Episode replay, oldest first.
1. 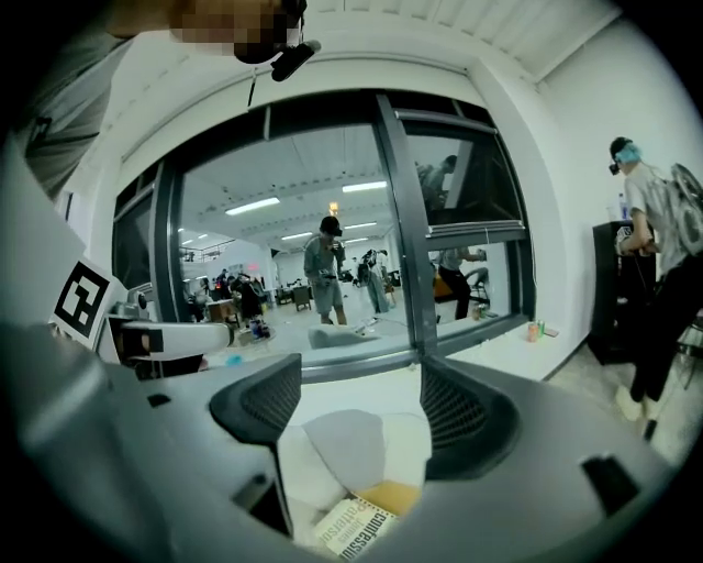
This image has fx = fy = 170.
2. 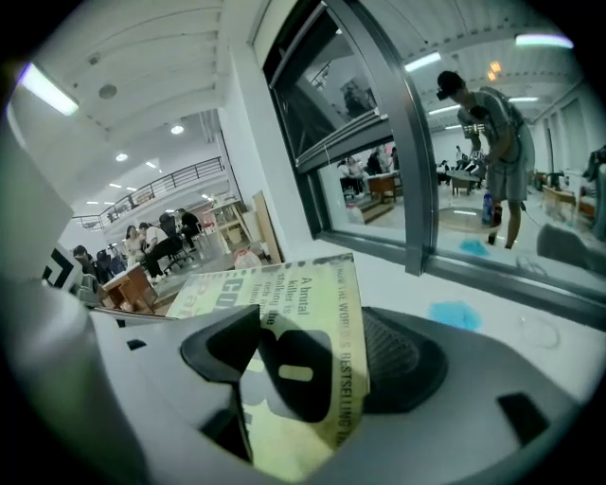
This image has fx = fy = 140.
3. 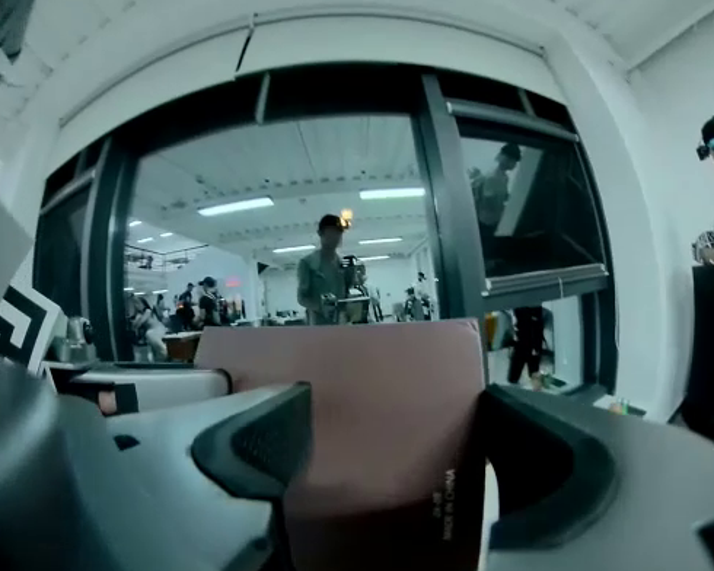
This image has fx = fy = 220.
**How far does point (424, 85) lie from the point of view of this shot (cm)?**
70

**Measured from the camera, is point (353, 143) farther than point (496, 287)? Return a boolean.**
True

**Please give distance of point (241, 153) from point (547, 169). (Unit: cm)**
282

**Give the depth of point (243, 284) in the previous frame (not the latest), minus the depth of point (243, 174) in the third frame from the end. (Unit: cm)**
-214

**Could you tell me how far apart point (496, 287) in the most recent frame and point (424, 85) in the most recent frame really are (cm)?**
89

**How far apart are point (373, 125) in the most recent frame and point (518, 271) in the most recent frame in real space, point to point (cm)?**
212

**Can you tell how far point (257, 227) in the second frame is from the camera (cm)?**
208

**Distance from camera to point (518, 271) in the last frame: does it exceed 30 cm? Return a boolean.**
True

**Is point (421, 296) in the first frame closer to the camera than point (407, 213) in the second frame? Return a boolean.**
False

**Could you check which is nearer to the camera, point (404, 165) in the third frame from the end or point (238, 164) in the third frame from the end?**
point (404, 165) in the third frame from the end

